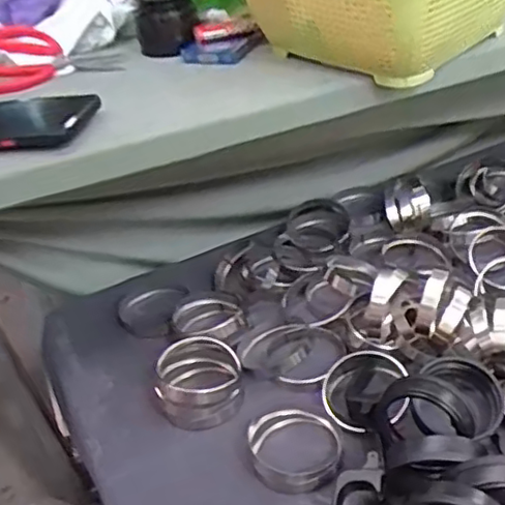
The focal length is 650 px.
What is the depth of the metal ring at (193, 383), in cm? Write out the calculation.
Edge pixels: (198, 336), (198, 430)
Actual size ≈ 8.1 cm
Apparent size = 430 - 336 = 94 px
Depth = focal length · actual size / apparent size = 650 · 8.1 / 94 = 56.0 cm
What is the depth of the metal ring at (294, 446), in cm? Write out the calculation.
Edge pixels: (247, 451), (342, 451)
Actual size ≈ 7.4 cm
Apparent size = 342 - 247 = 95 px
Depth = focal length · actual size / apparent size = 650 · 7.4 / 95 = 50.6 cm
